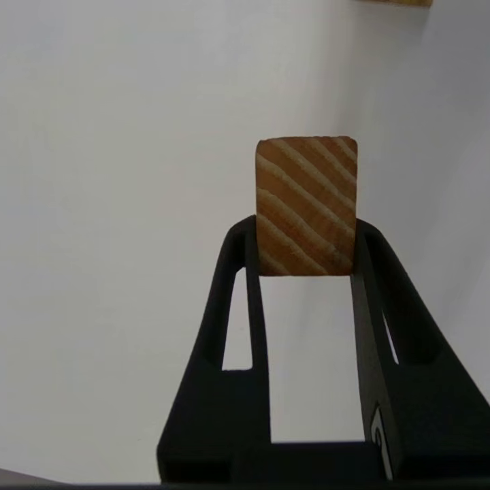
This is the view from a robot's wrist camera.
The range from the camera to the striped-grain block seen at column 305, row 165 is 106 mm.
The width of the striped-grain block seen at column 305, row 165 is 24 mm.
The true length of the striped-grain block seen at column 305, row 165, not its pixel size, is 34 mm.
